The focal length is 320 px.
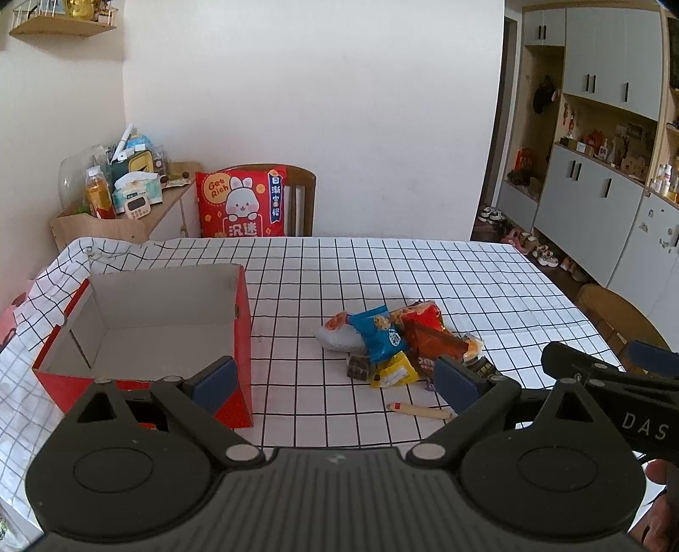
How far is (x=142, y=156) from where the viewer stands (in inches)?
35.36

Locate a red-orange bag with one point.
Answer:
(429, 336)

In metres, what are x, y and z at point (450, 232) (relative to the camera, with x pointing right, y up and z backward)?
(0.560, 0.251, -1.482)

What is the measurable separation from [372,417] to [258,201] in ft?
3.155

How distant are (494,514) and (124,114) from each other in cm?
147.2

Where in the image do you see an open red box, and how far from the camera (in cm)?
(239, 340), 34.6 cm

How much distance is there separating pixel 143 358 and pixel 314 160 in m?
1.036

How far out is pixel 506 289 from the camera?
0.610m

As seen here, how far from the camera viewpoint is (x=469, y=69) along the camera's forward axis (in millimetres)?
1034

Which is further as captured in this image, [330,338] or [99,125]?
[99,125]

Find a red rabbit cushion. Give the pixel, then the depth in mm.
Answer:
(241, 204), 1122 mm

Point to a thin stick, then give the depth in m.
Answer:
[420,411], 0.369 m

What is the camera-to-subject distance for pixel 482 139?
122.4 cm

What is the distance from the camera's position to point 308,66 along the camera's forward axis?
100.1cm

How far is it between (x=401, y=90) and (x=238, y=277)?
1.089 metres

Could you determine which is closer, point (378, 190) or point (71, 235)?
point (71, 235)

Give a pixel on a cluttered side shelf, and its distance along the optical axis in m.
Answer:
(122,200), 0.756 m

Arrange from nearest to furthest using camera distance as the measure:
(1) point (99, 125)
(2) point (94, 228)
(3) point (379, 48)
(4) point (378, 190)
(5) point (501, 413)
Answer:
(5) point (501, 413) < (2) point (94, 228) < (1) point (99, 125) < (3) point (379, 48) < (4) point (378, 190)

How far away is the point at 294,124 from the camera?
112.6 centimetres

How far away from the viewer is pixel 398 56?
1.002 m

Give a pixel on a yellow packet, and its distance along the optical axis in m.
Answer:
[395,370], 0.392 m

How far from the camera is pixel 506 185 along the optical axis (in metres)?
2.747

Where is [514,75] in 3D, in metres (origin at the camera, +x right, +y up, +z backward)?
(1.691, 1.963, -2.176)
